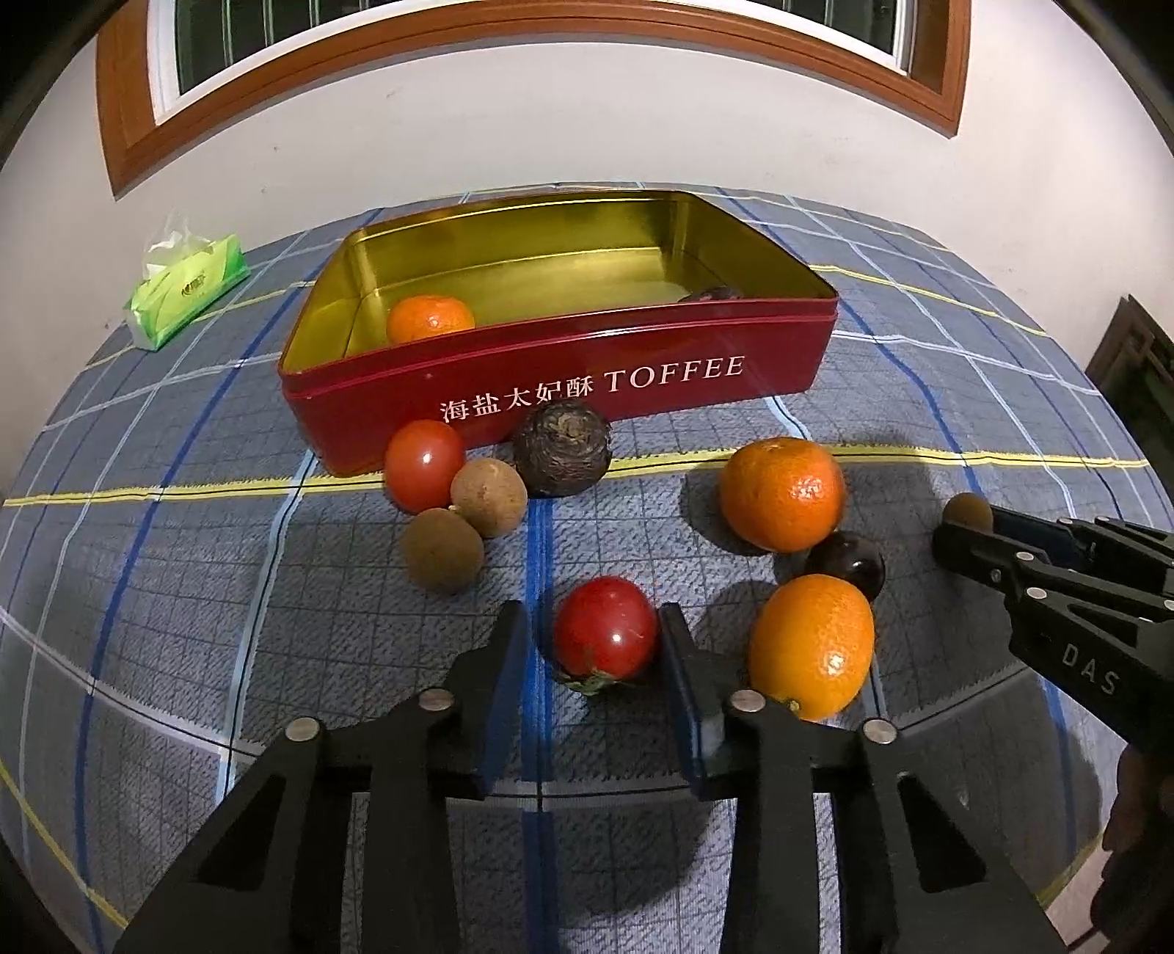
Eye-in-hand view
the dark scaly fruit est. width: 3.3 cm
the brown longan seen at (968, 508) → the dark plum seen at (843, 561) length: 7.7 cm
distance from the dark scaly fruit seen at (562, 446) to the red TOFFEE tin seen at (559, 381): 2.8 cm
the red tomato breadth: 2.7 cm
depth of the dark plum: 12.0 cm
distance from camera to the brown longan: 13.4 cm
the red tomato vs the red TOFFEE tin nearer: The red tomato
